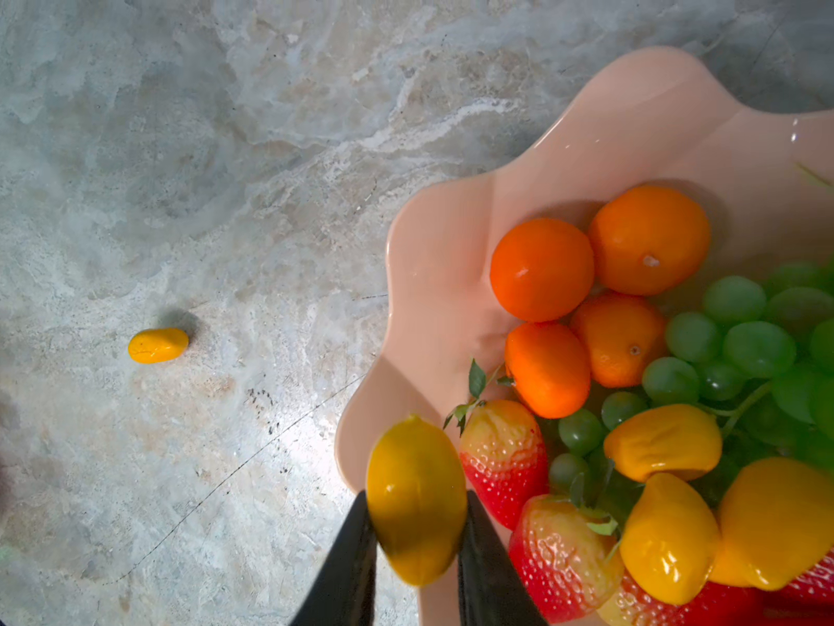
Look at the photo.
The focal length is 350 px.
the yellow kumquat how wide
Options: 0.4 inches | 0.9 inches
=> 0.9 inches
If you measured straight from the yellow kumquat at (415, 497) to the table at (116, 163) with a ruler, what would you get?
Options: 12.5 inches | 19.2 inches
=> 12.5 inches
Measure how far the fruit bowl at (440, 259) and the salmon-pink bowl at (658, 107) are from each other.
Options: 13.5 inches | 5.7 inches | 8.8 inches | 3.7 inches
=> 3.7 inches
Estimate the distance from the camera to the table.
Options: 2.8 inches | 5.3 inches | 1.4 inches | 10.2 inches
=> 10.2 inches
